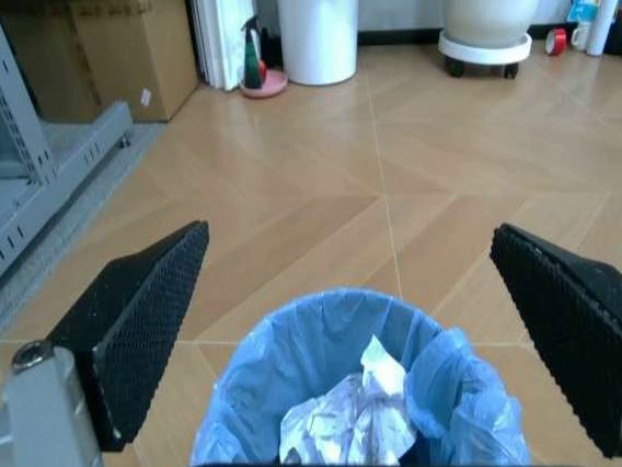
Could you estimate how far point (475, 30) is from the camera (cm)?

approximately 146.7 centimetres

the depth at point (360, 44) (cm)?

approximately 200.5 centimetres

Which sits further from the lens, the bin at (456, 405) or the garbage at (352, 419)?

the garbage

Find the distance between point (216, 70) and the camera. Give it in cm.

approximately 159.2 centimetres

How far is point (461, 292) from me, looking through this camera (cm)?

approximately 72.8 centimetres

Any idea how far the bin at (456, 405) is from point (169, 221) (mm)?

approximately 839 millimetres

